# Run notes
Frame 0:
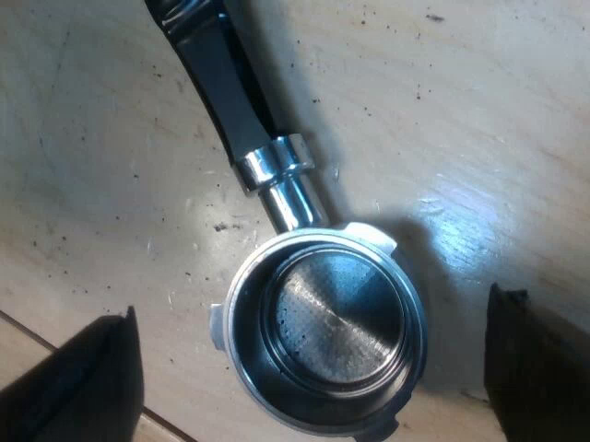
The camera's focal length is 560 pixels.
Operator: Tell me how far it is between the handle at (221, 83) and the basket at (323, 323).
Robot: 3.2 inches
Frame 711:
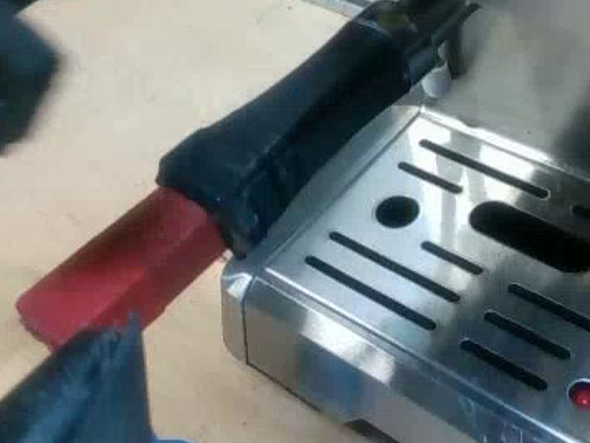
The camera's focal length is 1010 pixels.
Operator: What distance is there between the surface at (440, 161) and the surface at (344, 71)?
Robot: 3.6 inches
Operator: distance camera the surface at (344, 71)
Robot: 14.4 inches
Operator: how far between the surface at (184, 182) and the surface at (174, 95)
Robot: 11.4 inches
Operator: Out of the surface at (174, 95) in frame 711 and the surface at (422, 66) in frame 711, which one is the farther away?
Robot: the surface at (174, 95) in frame 711
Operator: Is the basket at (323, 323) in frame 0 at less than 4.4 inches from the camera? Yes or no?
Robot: no
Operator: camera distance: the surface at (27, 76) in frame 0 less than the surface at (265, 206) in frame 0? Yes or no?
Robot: no
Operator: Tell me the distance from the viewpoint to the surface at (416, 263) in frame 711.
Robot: 15.9 inches
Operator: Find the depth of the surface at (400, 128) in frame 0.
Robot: 7.3 inches
